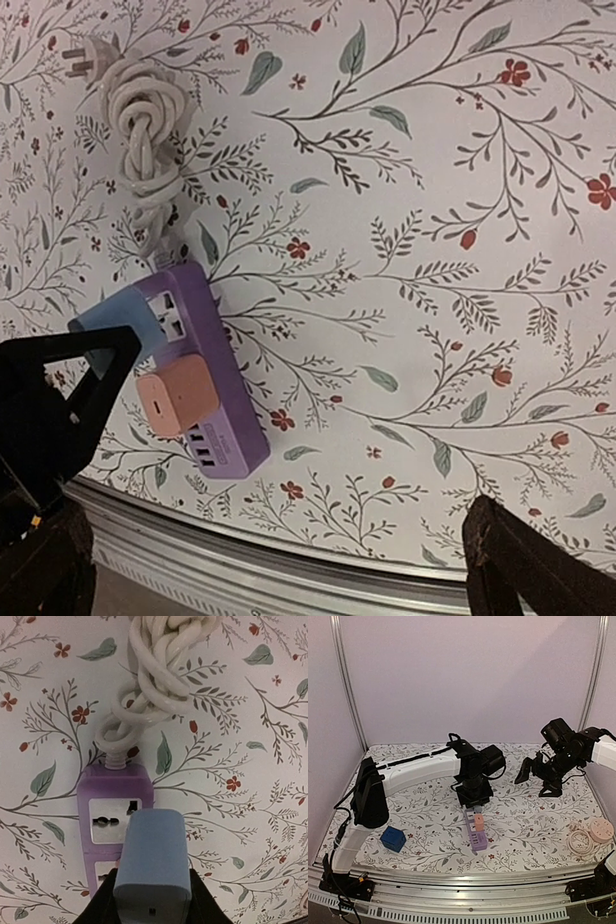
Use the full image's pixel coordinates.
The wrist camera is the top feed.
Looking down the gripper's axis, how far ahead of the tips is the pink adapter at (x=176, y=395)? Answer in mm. 148 mm
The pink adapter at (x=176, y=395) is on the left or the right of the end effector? left
